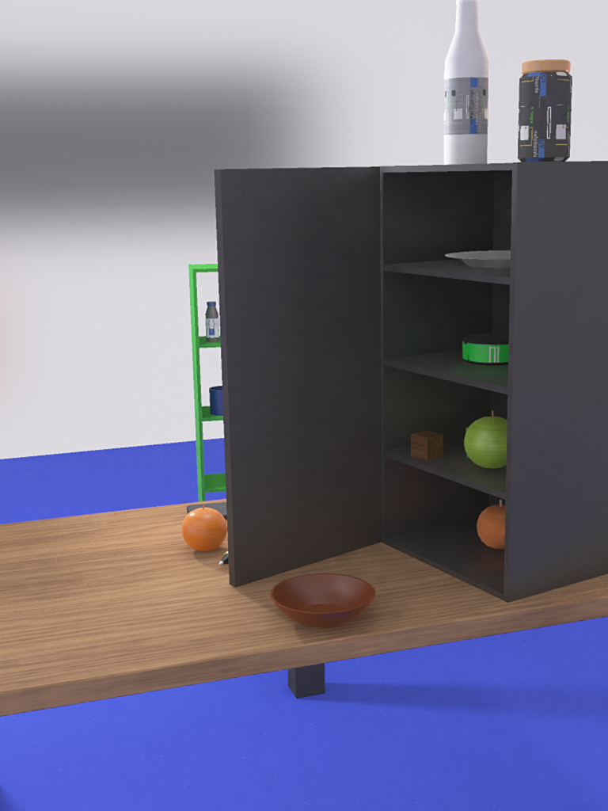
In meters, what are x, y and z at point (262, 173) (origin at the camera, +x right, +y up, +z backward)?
(-0.055, 0.306, -1.419)

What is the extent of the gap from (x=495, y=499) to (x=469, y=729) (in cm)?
140.3

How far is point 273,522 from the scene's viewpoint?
1.522 meters

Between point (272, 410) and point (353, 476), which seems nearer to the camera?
point (272, 410)

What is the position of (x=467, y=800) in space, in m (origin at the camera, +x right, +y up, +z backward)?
(0.397, -0.958, -2.610)

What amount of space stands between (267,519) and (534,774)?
156.2 centimetres

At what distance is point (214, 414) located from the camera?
3.505 metres

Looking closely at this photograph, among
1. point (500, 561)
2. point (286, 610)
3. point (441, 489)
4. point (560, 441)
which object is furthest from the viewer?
point (441, 489)

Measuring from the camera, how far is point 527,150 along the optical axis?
1.393 meters

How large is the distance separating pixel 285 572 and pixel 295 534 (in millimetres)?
58

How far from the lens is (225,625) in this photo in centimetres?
137.8

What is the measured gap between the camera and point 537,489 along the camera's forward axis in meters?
1.423

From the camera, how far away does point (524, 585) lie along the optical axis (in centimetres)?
144.1

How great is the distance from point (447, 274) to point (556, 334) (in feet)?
0.552

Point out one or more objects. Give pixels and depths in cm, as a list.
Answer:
- jar [545,111]: 137.2 cm
- bottle [466,91]: 145.9 cm

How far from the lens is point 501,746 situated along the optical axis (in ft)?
9.351

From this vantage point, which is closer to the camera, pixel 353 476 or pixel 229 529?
pixel 229 529

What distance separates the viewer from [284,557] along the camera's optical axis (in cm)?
154.6
